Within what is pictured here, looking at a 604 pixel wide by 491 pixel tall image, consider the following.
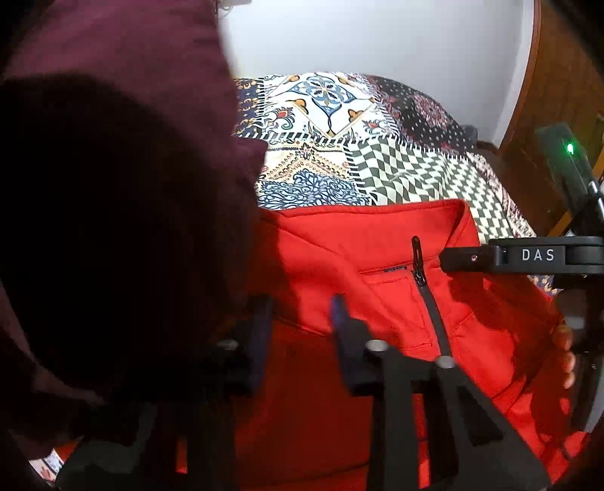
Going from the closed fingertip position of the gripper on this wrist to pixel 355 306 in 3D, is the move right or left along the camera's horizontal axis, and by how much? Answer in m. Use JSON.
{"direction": "right", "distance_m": 0.029}

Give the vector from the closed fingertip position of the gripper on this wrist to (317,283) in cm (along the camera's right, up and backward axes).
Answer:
(0.8, 1.3, -0.1)

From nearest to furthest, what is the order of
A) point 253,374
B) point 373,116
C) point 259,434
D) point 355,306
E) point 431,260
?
point 253,374 < point 259,434 < point 355,306 < point 431,260 < point 373,116

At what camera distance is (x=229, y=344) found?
70mm

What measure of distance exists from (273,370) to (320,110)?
31.8 cm

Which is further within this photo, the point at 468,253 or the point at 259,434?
the point at 468,253

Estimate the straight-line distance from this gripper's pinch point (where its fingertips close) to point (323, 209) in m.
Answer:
0.064

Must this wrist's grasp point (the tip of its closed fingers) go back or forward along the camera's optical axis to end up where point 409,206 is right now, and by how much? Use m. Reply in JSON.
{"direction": "forward", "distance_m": 0.036}

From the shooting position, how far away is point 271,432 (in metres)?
0.088

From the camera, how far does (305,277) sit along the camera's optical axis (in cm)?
13.2

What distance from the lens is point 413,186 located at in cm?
24.4

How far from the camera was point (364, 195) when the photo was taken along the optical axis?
225 millimetres

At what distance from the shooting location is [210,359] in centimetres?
6.1

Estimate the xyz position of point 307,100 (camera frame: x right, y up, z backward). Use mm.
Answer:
(6, 209, -292)

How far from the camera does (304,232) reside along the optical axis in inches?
5.68

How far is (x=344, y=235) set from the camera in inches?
5.84

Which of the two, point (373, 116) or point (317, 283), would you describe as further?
point (373, 116)

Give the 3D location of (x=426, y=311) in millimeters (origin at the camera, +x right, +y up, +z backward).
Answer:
(77, -42, -129)

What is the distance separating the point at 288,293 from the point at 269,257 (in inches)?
0.90

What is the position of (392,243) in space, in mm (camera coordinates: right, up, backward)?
(60, 1, -151)

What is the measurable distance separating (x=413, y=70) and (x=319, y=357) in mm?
1426

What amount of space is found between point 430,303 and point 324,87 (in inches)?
13.53

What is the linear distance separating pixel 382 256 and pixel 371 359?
3.46 inches

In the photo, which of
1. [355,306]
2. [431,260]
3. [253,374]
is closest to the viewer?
[253,374]

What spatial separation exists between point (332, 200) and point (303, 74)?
0.281 metres

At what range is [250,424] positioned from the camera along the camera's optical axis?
0.287 feet

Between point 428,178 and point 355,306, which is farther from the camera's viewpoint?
point 428,178
